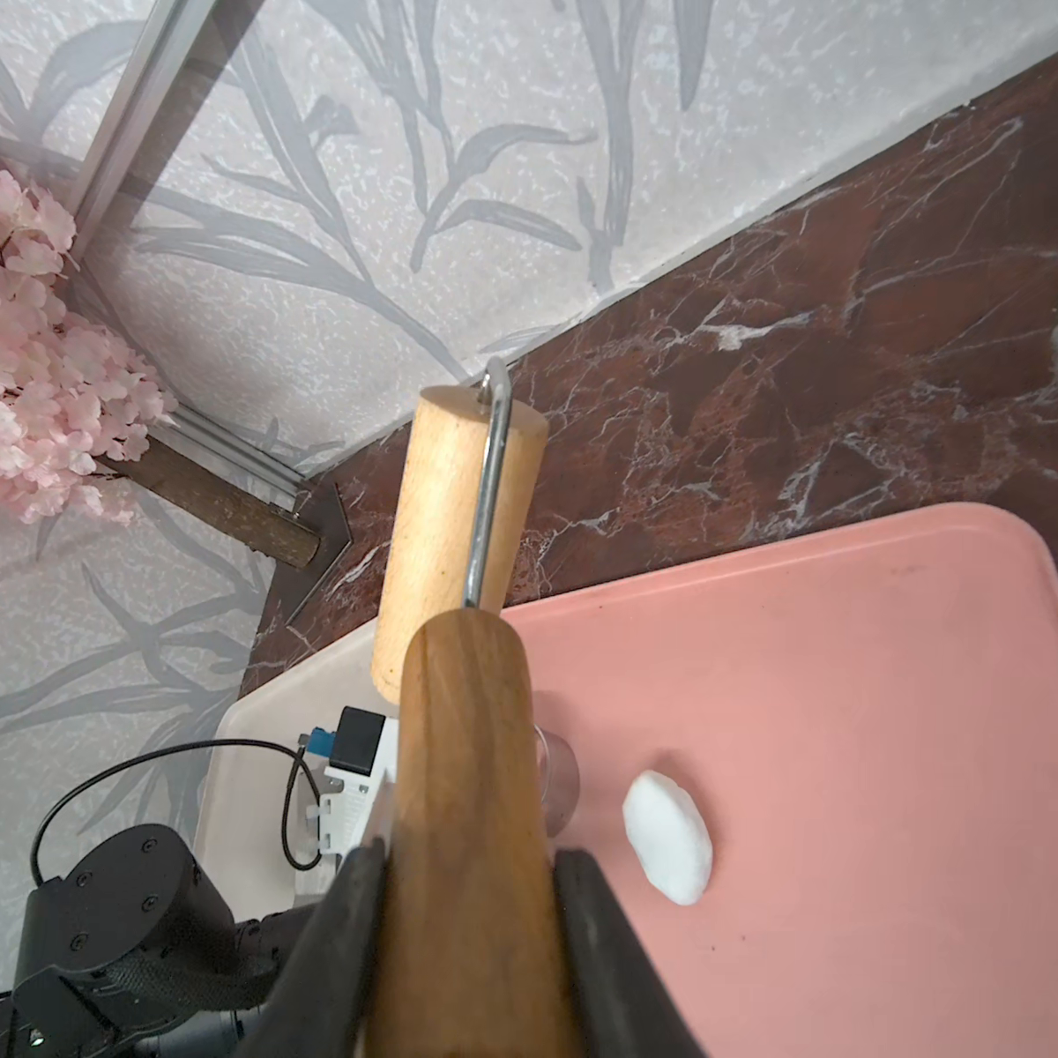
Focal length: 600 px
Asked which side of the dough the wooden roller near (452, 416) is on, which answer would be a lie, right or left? right
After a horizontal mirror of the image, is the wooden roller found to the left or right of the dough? right
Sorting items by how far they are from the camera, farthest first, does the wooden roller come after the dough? yes
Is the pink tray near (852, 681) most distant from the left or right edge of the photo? left
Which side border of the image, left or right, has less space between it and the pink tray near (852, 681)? right
